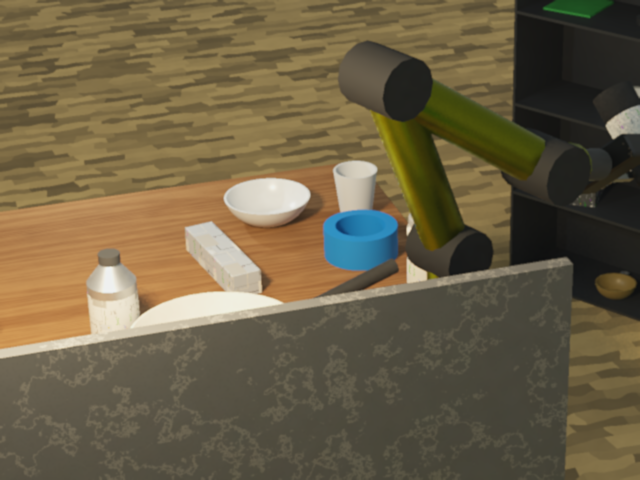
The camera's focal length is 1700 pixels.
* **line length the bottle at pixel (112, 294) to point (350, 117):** 249 cm
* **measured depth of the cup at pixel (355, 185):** 264 cm
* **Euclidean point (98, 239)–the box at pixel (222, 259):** 26 cm
